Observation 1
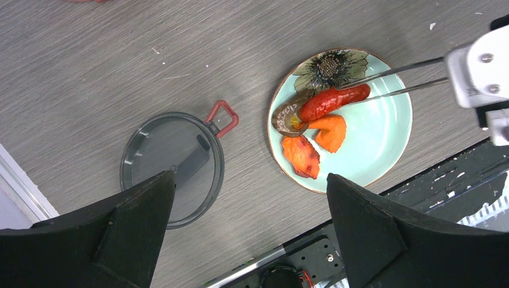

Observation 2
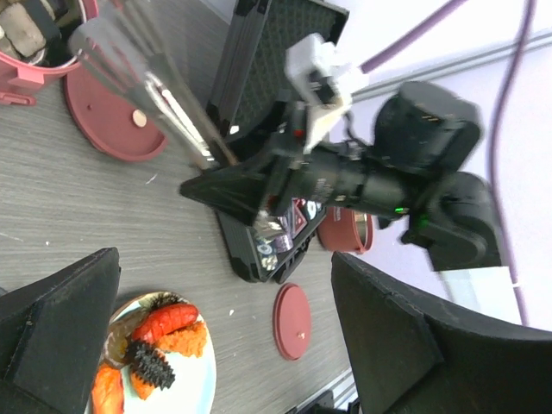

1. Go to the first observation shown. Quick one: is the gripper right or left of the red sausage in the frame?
left
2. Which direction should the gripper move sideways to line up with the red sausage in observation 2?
left
